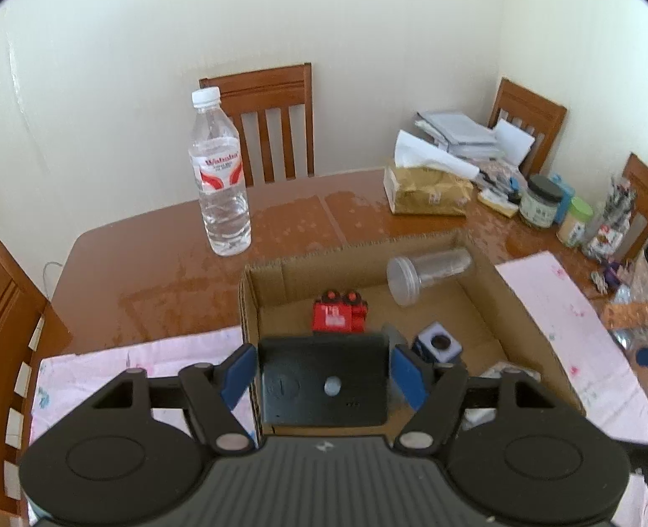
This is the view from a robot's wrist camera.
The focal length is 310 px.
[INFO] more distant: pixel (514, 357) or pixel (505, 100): pixel (505, 100)
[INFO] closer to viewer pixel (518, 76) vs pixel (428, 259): pixel (428, 259)
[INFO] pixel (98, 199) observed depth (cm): 100.7
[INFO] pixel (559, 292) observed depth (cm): 35.4
